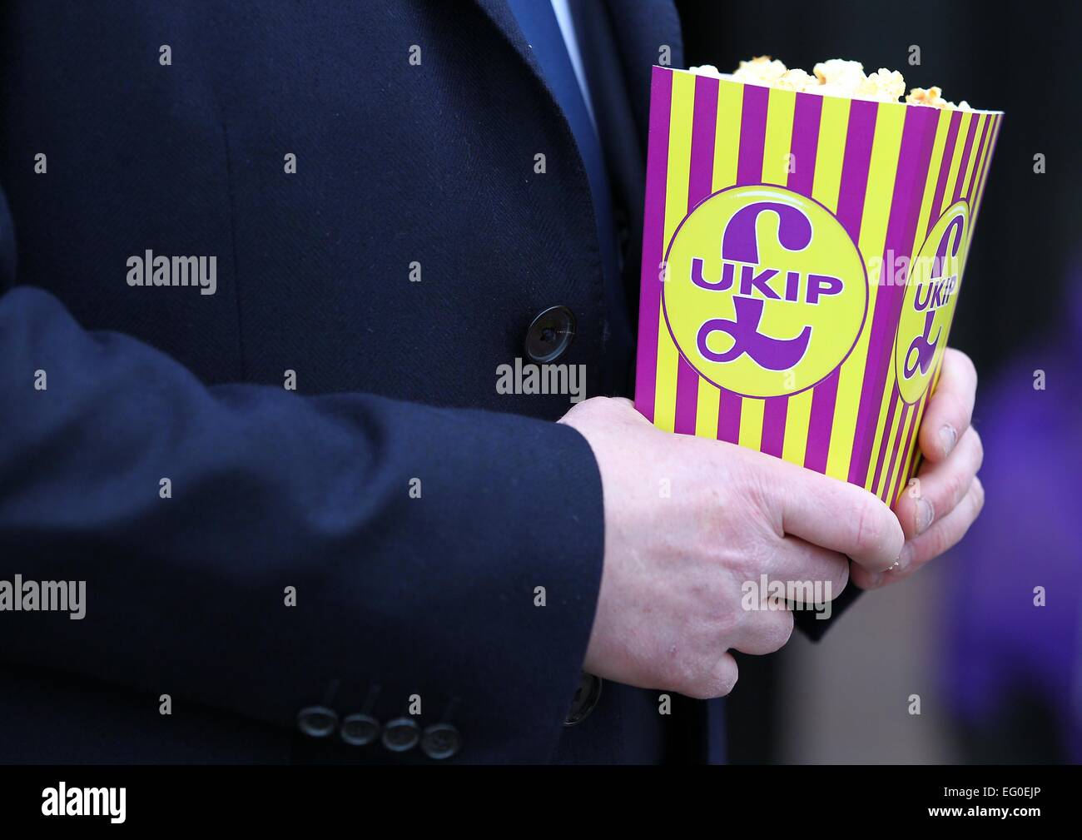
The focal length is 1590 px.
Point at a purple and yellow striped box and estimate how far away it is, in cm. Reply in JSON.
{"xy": [804, 269], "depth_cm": 56.2}
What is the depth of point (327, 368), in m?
0.58
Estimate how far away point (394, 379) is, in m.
0.59
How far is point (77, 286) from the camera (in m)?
0.56
